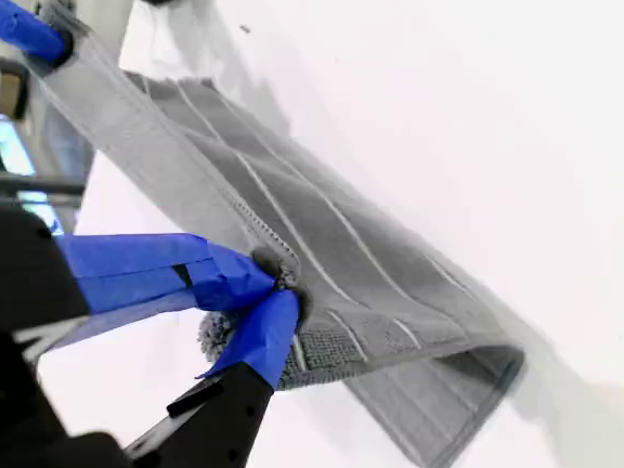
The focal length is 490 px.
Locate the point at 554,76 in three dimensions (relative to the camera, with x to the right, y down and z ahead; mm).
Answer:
(114, -74, 229)

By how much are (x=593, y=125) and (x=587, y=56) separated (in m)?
0.032

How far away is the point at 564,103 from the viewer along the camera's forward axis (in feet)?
0.738

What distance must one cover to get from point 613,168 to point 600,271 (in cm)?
4.5

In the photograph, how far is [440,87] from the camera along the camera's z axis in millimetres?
269

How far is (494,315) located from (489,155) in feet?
0.268

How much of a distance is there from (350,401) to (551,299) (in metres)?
0.142

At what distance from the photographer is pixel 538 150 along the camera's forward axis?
0.232 m

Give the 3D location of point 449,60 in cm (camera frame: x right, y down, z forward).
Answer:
(7.4, -9.4, 26.5)

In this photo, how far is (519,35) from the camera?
0.240 m

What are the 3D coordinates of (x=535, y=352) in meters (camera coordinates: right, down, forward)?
(0.106, 0.056, 0.230)

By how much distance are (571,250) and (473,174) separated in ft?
0.203

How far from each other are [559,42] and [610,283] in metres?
0.113

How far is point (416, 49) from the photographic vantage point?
0.914ft

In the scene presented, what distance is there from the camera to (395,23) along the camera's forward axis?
0.287 meters

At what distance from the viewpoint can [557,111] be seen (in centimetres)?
22.7

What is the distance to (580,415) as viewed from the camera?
0.215m

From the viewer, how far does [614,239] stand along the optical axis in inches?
8.16
